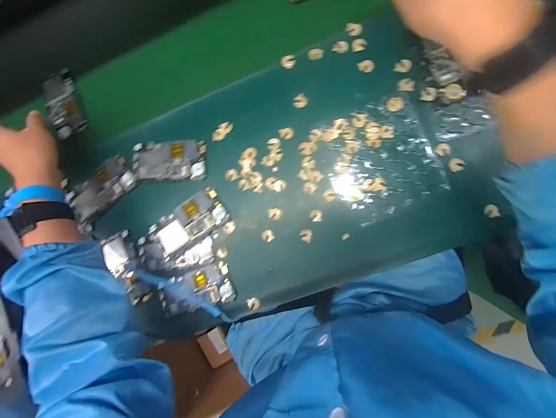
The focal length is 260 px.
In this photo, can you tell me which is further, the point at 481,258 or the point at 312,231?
the point at 481,258

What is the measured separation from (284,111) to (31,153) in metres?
0.40

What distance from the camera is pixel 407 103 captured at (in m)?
0.38

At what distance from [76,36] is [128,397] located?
0.80m

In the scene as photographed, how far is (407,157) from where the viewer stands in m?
0.38

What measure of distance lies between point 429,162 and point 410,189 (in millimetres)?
47

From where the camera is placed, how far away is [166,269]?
42.7 cm

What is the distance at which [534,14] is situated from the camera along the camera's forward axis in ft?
0.63

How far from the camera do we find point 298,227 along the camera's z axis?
40.3 cm

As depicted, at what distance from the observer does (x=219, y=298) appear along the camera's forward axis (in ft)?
1.37

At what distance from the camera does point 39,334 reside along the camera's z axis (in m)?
0.30

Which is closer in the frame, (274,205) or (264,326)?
(274,205)

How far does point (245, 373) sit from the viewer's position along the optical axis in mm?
551

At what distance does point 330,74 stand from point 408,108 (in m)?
0.13

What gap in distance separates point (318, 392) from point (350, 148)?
1.027 ft

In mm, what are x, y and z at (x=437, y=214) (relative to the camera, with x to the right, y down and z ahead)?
(231, 8, 376)

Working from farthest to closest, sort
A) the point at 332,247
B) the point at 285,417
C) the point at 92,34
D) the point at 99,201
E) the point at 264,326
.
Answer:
the point at 92,34
the point at 264,326
the point at 99,201
the point at 332,247
the point at 285,417

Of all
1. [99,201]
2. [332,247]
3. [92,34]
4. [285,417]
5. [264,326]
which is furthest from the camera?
[92,34]

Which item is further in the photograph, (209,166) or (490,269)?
(490,269)

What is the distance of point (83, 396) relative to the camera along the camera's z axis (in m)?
0.27

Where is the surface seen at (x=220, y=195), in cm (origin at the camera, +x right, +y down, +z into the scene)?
(-9.3, -2.1, 41.8)

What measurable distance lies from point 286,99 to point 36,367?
0.47 metres

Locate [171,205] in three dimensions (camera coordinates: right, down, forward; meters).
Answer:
(-0.175, -0.006, 0.424)
